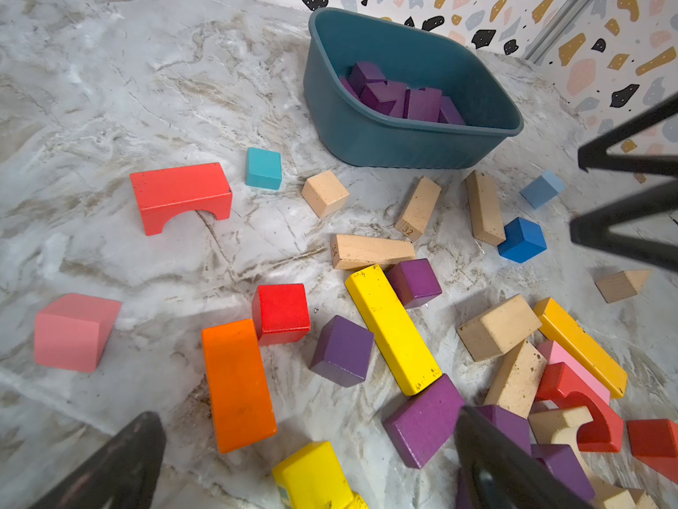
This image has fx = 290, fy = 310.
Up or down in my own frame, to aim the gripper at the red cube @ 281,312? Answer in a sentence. In the tool frame, the vertical direction toward the red cube @ 281,312 is down.
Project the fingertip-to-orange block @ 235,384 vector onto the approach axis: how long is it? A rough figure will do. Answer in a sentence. Along the tool axis, the orange block @ 235,384 sits beyond the tool tip by 4 cm.
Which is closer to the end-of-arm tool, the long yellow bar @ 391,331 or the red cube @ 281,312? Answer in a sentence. Given the long yellow bar @ 391,331 and the red cube @ 281,312, the closer one to the gripper is the red cube.
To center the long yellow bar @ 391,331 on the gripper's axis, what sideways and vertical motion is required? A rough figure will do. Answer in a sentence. To center the long yellow bar @ 391,331 on the tool axis, the gripper moves 6 cm right and 5 cm down.
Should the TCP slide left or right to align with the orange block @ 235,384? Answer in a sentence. With respect to the fingers, the orange block @ 235,384 is located on the left.
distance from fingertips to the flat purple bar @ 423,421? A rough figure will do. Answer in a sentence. The flat purple bar @ 423,421 lies roughly 13 cm from the fingertips.
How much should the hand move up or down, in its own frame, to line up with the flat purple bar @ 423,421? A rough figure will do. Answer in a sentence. The up/down move of the end effector in its own frame that lines it up with the flat purple bar @ 423,421 is 9 cm down.
